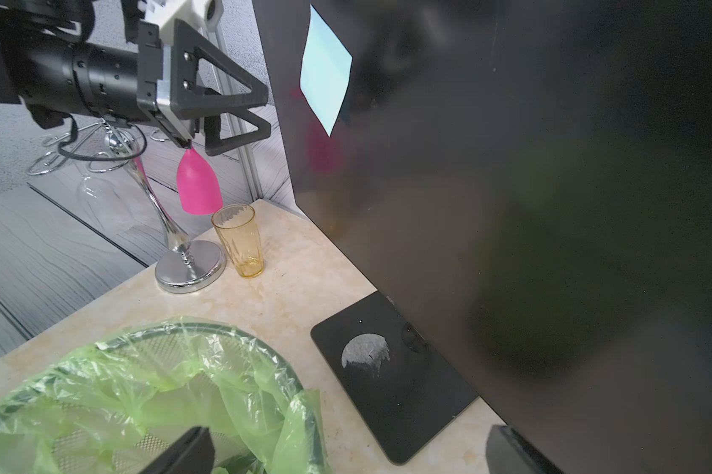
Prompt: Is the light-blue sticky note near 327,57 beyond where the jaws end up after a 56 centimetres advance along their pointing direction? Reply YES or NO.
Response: NO

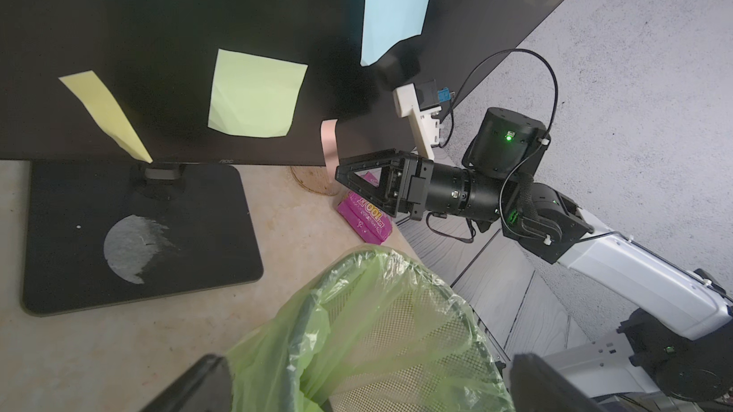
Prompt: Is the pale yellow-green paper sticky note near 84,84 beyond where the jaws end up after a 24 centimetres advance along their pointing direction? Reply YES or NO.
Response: NO

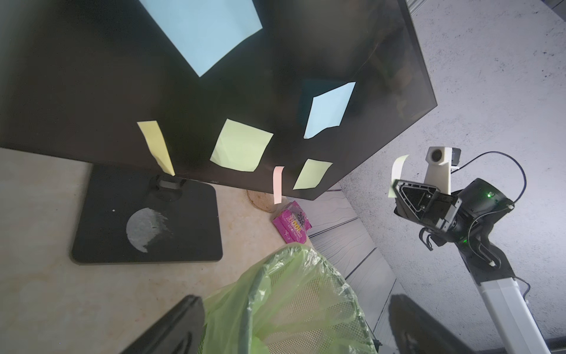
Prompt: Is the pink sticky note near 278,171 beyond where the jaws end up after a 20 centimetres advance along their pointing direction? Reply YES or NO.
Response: YES

